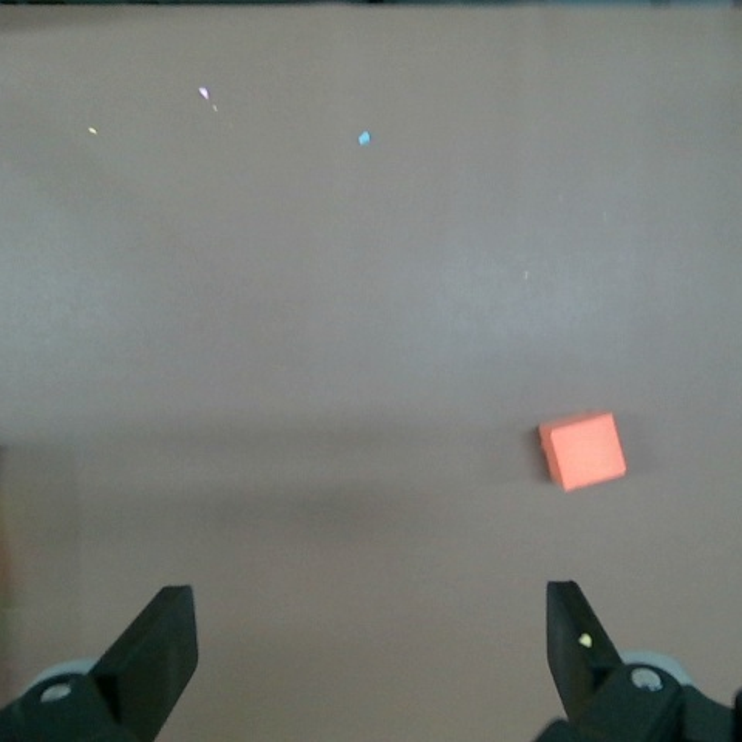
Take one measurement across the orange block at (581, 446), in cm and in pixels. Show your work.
Real size ≈ 6.7 cm
Edge pixels: (574, 417), (591, 484)
Size in pixels = √((591 − 574)² + (484 − 417)²) = 69 px
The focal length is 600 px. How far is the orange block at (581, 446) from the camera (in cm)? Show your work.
Distance from the camera = focal length × real size ÷ size in pixels = 600 × 6.7 ÷ 69 = 58.3 cm
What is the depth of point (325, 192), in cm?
63.2
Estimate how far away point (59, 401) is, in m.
0.645
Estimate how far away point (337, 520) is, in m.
0.646
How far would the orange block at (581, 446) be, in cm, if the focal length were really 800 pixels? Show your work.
Distance from the camera = focal length × real size ÷ size in pixels = 800 × 6.7 ÷ 69 = 77.7 cm
